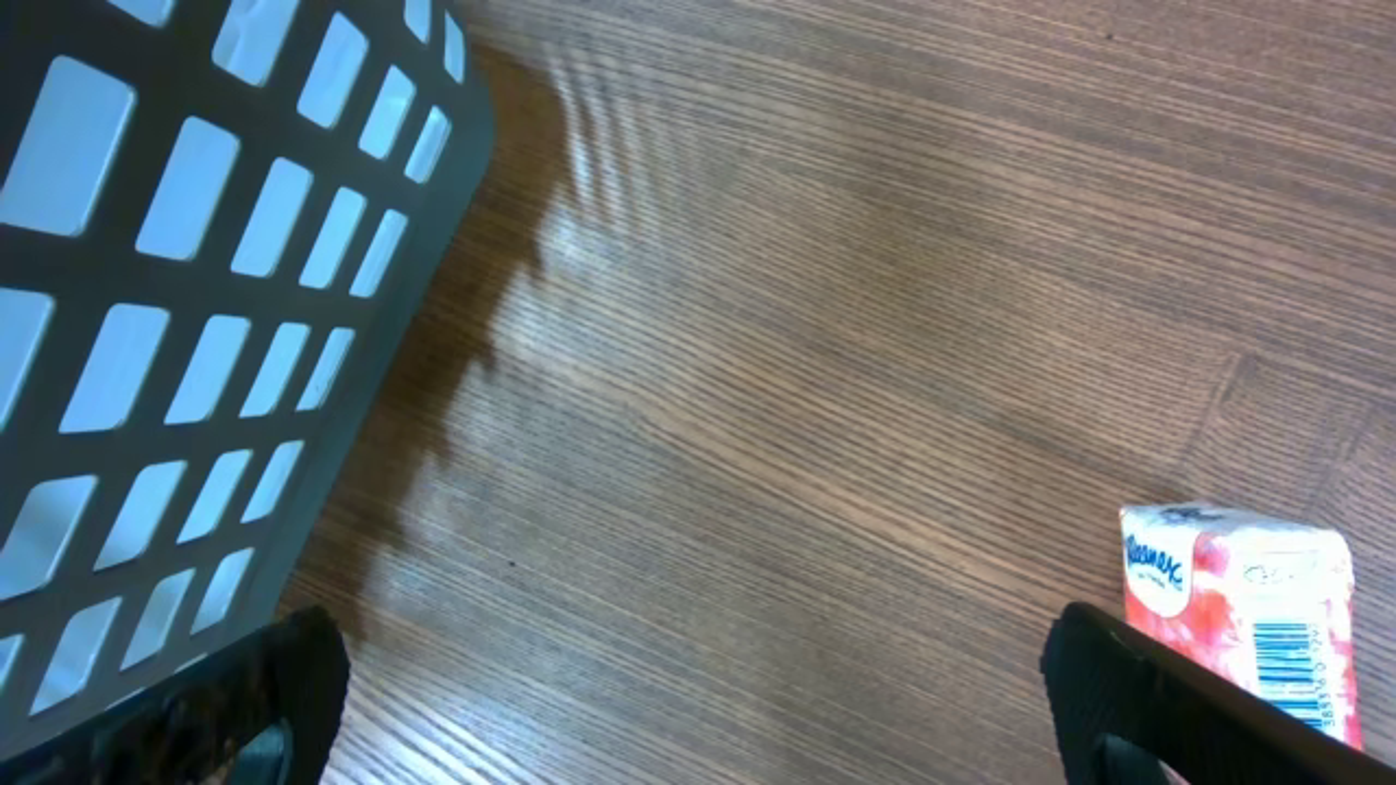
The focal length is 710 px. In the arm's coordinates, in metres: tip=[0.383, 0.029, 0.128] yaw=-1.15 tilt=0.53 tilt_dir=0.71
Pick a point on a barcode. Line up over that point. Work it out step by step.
Barcode: at (1292, 672)
Where the gripper would land: (767, 520)
Gap right in the image: about 0.122 m
Gap up in the image: about -0.025 m
Image right, in the arm's axes = (cos(yaw), sin(yaw)) = (cos(-1.15), sin(-1.15)) = (0.408, -0.913)
Image up, in the arm's axes = (-sin(yaw), cos(yaw)) = (0.913, 0.408)
Move = gap right * image right + gap up * image up = 0.122 * (0.408, -0.913) + (-0.025) * (0.913, 0.408) = (0.027, -0.122) m
New position = tip + move = (0.383, 0.029) + (0.027, -0.122) = (0.410, -0.093) m
Length of the move = sqrt(0.027^2 + (-0.122)^2) = 0.125 m
Lined up to begin with (within 0.02 m)? 0.125 >= 0.02, so no
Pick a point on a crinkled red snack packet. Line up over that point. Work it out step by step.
Crinkled red snack packet: at (1237, 576)
Where the gripper would land: (767, 520)
Gap right in the image: about 0.113 m
Gap up in the image: about -0.005 m
Image right, in the arm's axes = (cos(yaw), sin(yaw)) = (cos(-1.15), sin(-1.15)) = (0.408, -0.913)
Image up, in the arm's axes = (-sin(yaw), cos(yaw)) = (0.913, 0.408)
Move = gap right * image right + gap up * image up = 0.113 * (0.408, -0.913) + (-0.005) * (0.913, 0.408) = (0.042, -0.105) m
New position = tip + move = (0.383, 0.029) + (0.042, -0.105) = (0.425, -0.076) m
Length of the move = sqrt(0.042^2 + (-0.105)^2) = 0.113 m
Lined up to begin with (within 0.02 m)? 0.113 >= 0.02, so no
